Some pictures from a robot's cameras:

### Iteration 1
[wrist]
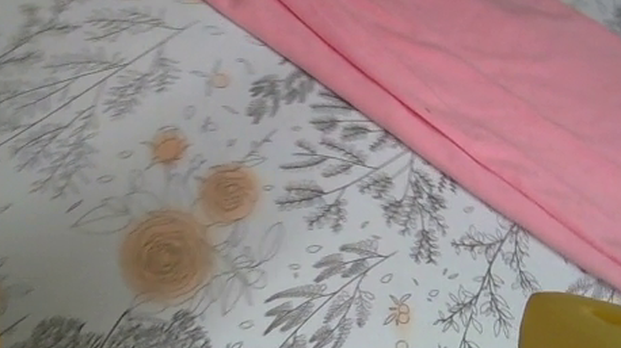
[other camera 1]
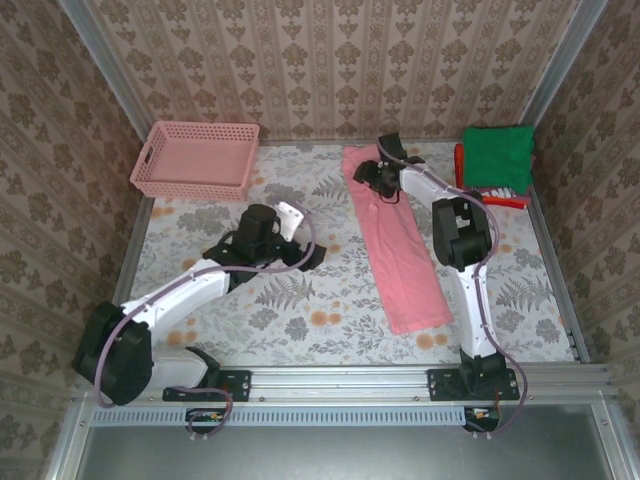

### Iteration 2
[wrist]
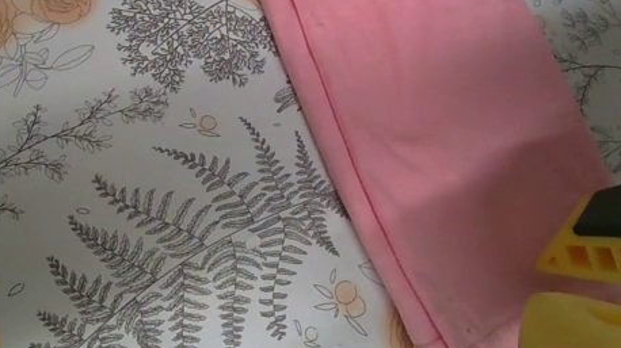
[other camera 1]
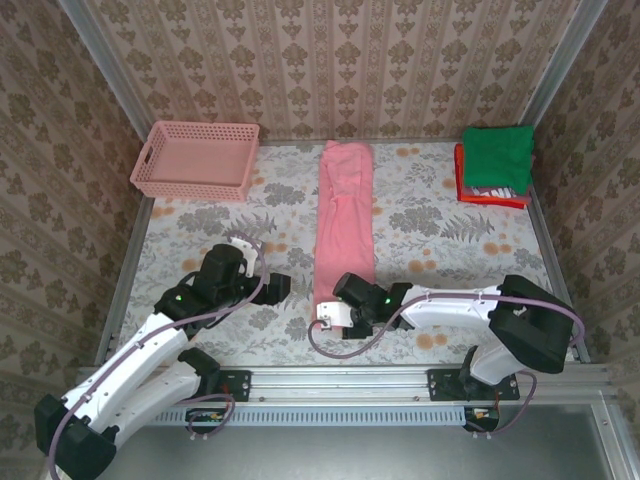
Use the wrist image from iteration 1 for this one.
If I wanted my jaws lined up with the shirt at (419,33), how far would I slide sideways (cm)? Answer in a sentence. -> For the fingers to line up with the shirt at (419,33), the hand should shift 10.1 cm right.
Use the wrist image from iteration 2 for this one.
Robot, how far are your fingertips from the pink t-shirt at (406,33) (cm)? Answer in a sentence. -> The pink t-shirt at (406,33) lies roughly 23.3 cm from the fingertips.
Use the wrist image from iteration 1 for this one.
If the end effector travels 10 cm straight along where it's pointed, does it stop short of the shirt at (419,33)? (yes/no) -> Yes.
